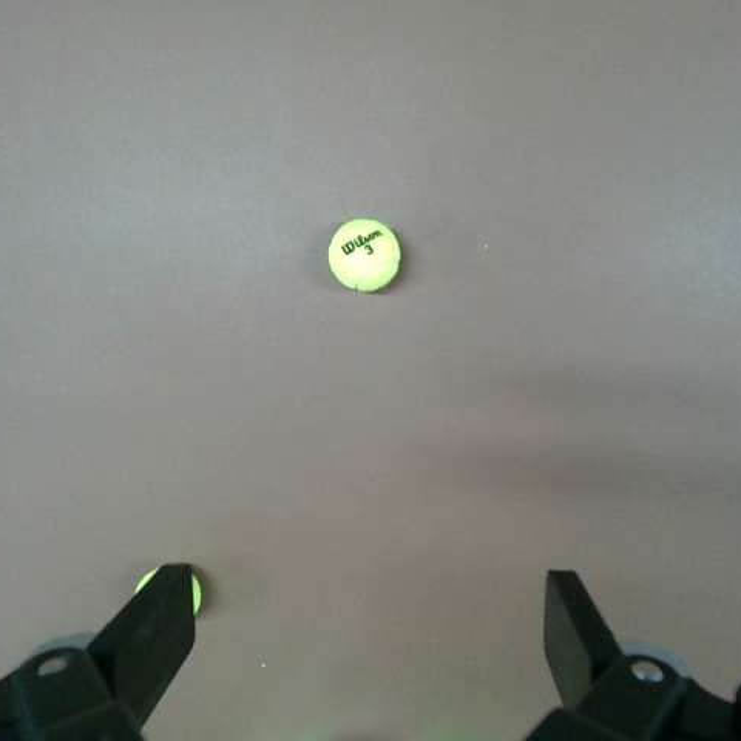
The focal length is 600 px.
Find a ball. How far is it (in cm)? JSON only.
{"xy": [365, 255], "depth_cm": 55.7}
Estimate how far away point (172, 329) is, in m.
0.63
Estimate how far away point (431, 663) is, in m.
0.68
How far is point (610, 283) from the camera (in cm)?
61.7
